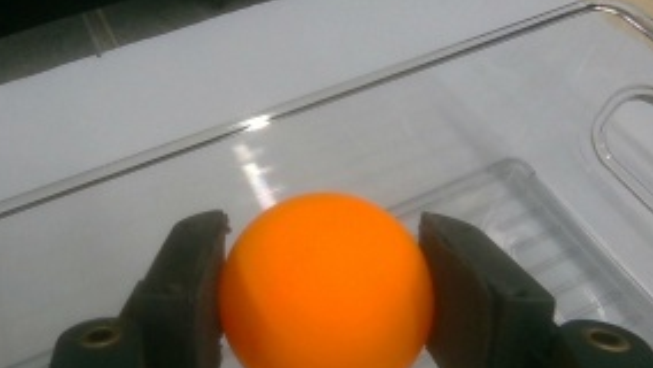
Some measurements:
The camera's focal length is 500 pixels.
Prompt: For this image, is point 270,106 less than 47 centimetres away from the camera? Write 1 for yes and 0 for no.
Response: 1

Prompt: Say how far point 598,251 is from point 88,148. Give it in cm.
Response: 21 centimetres.

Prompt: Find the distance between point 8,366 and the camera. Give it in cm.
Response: 15 centimetres.

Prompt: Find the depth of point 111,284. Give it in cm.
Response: 17 centimetres.

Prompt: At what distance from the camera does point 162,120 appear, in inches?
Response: 9 inches.

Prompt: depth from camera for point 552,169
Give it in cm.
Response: 22 centimetres.

